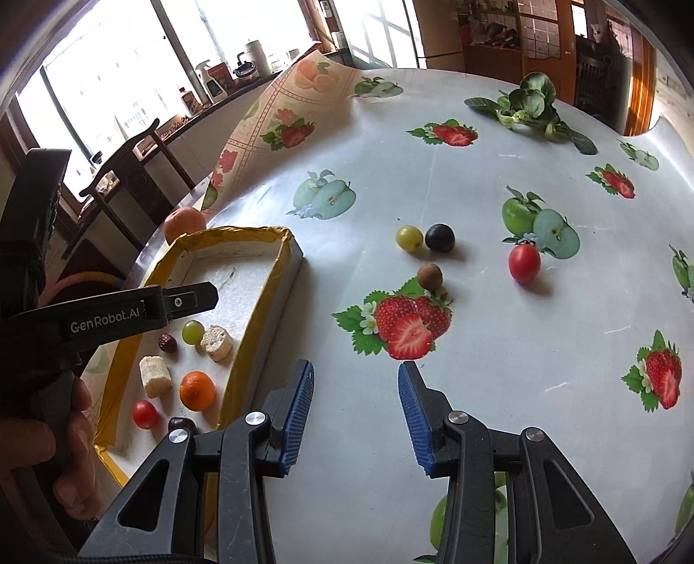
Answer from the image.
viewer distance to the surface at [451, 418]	7.6 cm
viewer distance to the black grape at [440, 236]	22.4 cm
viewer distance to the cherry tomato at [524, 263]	18.5 cm
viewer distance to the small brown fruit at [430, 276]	20.6 cm
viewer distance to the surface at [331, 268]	25.8 cm
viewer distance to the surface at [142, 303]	8.1 cm
